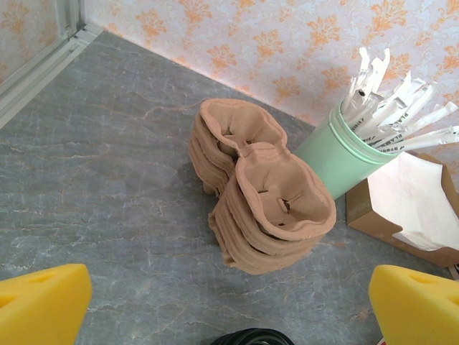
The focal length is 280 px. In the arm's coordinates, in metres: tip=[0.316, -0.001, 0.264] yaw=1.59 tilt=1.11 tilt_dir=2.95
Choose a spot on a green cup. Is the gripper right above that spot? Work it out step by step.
Green cup: at (333, 161)
Spot straight below the gripper: (137, 339)
Gap right in the picture ~ 0.209 m
Gap up in the picture ~ 0.208 m
Picture right, in the arm's axes = (cos(yaw), sin(yaw)) = (cos(1.59), sin(1.59)) = (-0.019, 1.000)
Picture up, in the arm's axes = (-sin(yaw), cos(yaw)) = (-1.000, -0.019)
Move = gap right * picture right + gap up * picture up = 0.209 * (-0.019, 1.000) + 0.208 * (-1.000, -0.019) = (-0.212, 0.205) m
Goal = tip + move = (0.316, -0.001) + (-0.212, 0.205) = (0.104, 0.204) m
Distance to move = sqrt((-0.212)**2 + 0.205**2) = 0.295 m
Lined up (within 0.02 m)? 0.295 >= 0.02, so no
